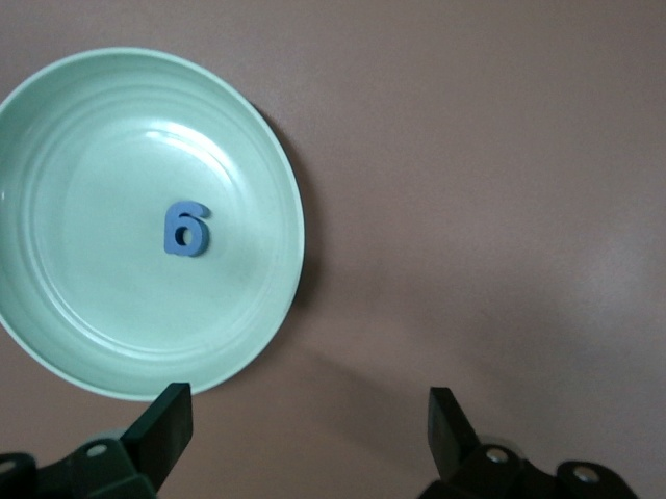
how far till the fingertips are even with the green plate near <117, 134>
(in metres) 0.089 m along the approach axis.
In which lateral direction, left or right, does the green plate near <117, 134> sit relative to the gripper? Left, no doubt.
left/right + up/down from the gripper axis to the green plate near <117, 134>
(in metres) Go 0.123 m left and 0.127 m up.
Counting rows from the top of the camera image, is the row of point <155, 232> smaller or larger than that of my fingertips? The row number is smaller for point <155, 232>.
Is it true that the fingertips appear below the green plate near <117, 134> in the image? Yes.
